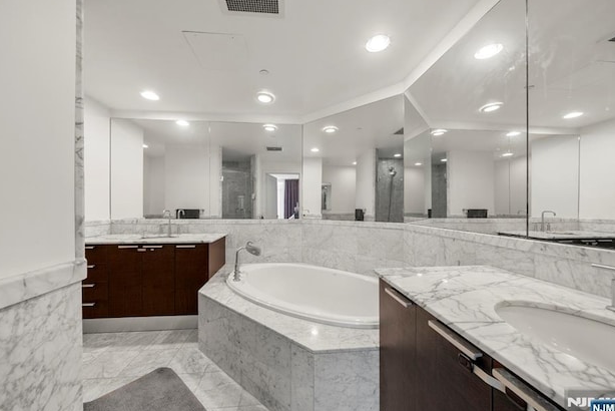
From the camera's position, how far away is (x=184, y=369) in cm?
181

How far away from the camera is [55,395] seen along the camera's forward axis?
0.72m

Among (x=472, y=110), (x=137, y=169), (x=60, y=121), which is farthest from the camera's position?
(x=137, y=169)

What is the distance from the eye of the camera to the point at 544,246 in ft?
3.45

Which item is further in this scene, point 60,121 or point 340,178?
point 340,178

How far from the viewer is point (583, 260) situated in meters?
0.91

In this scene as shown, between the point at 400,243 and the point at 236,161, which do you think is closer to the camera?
the point at 400,243

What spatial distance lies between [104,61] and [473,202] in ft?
10.1

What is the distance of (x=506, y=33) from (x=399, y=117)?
104 cm

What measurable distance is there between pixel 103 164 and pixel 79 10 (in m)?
2.48

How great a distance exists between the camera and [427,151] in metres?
2.02

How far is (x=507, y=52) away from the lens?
1.26m

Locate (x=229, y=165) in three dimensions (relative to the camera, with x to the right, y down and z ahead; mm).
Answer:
(-1021, -520, 3035)

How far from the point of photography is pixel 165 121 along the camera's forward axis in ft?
9.57

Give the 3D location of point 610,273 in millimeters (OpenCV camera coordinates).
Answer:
(1089, 243, 836)

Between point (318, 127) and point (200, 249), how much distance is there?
76.9 inches

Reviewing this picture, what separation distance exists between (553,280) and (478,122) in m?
1.00

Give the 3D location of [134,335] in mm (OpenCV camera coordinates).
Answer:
(-1699, 1275, 2289)

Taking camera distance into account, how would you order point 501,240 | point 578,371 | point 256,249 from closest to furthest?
point 578,371 < point 501,240 < point 256,249

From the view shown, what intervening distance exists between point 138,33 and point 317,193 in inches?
84.1

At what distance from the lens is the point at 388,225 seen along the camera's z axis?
7.76 feet

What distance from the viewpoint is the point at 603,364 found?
68 centimetres

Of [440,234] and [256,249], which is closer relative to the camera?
[440,234]
